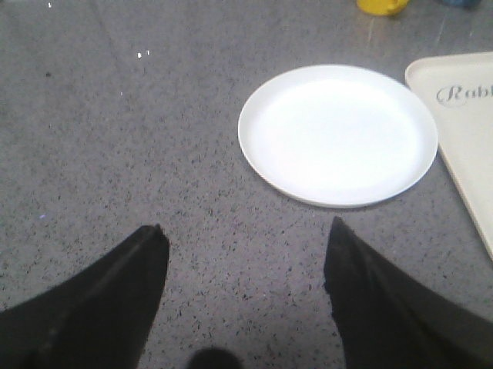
The real width of the white plate seen at column 337, row 136 is roughly 18.2 cm.
In camera coordinates, the white plate seen at column 337, row 136 has a depth of 37.9 cm.
